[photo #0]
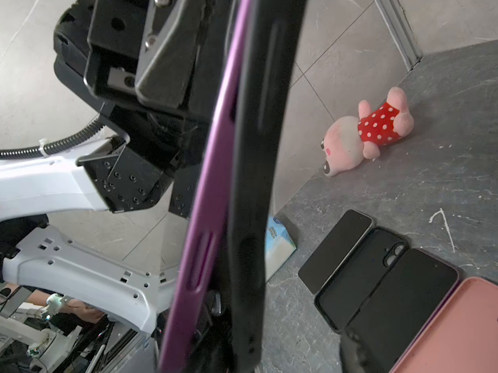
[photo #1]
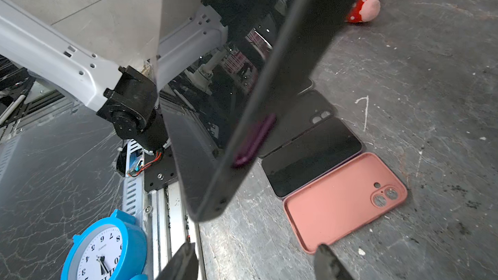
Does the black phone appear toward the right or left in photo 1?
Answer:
right
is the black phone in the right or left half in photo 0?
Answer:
right
